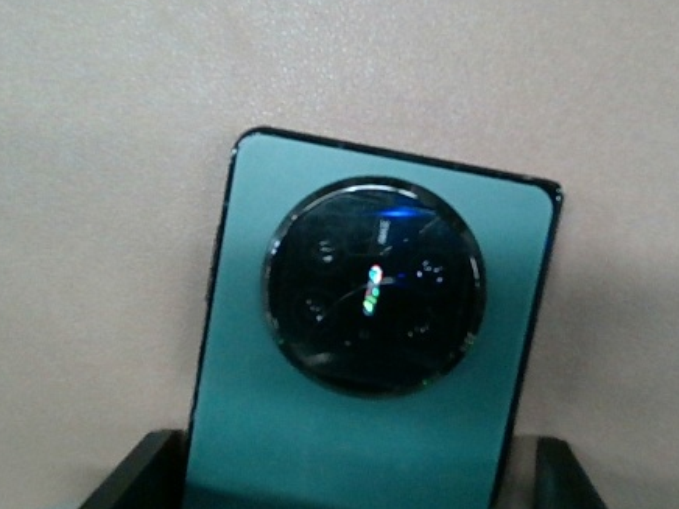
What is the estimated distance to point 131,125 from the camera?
0.143m

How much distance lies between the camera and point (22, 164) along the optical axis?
148 millimetres

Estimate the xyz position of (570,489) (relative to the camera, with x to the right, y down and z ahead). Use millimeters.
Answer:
(47, 48, 120)

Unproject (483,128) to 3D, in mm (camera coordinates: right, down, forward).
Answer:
(32, -28, 132)

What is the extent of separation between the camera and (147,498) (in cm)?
13.7

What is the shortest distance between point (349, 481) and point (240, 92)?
0.091 m

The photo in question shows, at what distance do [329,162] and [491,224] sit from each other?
0.036 m

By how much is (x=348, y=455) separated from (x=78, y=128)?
0.318 ft

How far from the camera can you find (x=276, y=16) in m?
0.136

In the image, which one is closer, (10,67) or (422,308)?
(422,308)

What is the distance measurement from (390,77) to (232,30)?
3.7cm

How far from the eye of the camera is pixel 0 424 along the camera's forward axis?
0.157 metres

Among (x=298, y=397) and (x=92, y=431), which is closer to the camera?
(x=298, y=397)

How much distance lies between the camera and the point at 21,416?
0.511 feet

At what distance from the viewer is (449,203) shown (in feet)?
0.407

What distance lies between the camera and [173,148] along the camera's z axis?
14.3cm

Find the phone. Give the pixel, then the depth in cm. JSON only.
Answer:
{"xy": [368, 385], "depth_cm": 12.6}
